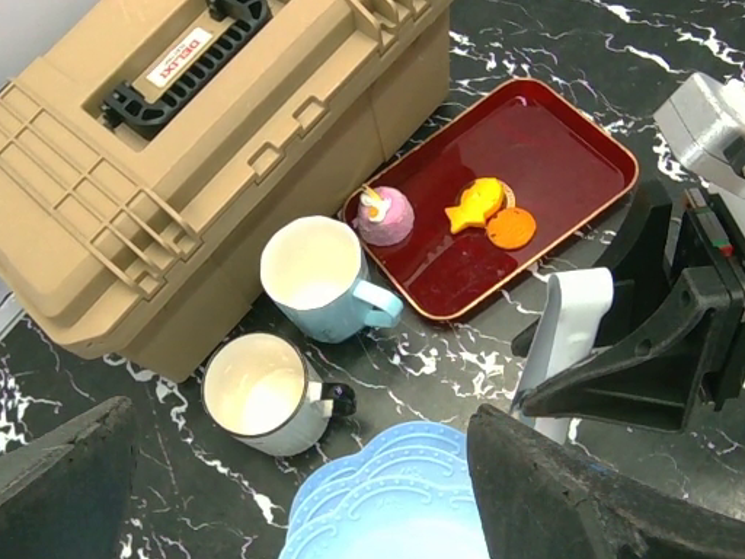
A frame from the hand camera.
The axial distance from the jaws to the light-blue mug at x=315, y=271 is 0.277 meters.
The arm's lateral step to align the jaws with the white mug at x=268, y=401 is 0.030 meters to the left.
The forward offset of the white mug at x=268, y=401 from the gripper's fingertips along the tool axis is 0.192 meters.
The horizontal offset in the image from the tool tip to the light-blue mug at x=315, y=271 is 0.006 meters to the right.
